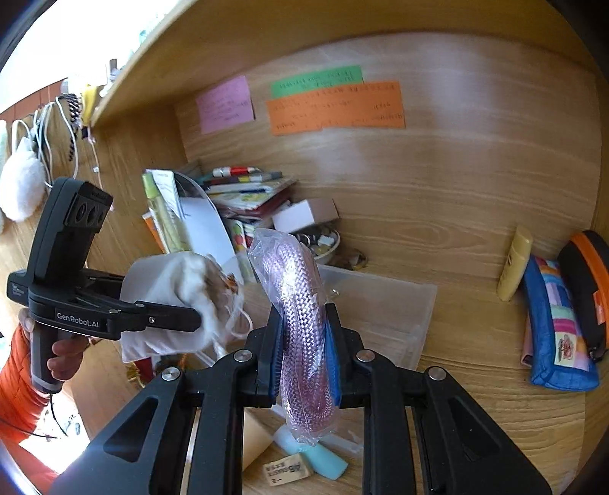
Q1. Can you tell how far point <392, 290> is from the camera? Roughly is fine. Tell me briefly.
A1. The camera sees point <392, 290> at a depth of 9 inches.

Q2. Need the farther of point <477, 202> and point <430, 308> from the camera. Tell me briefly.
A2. Between point <477, 202> and point <430, 308>, the one lying at greater depth is point <477, 202>.

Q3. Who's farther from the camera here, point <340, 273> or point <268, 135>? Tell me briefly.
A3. Of point <340, 273> and point <268, 135>, the more distant from the viewpoint is point <268, 135>.

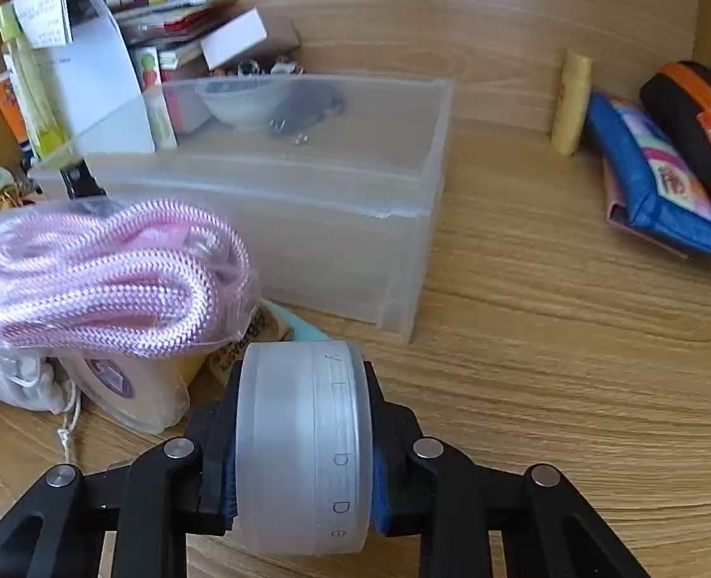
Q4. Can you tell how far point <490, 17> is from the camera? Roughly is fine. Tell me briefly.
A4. The camera sees point <490, 17> at a depth of 12 inches.

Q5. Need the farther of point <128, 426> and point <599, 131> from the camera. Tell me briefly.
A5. Between point <128, 426> and point <599, 131>, the one lying at greater depth is point <599, 131>.

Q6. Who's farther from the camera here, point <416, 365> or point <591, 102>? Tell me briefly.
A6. Of point <416, 365> and point <591, 102>, the more distant from the viewpoint is point <591, 102>.

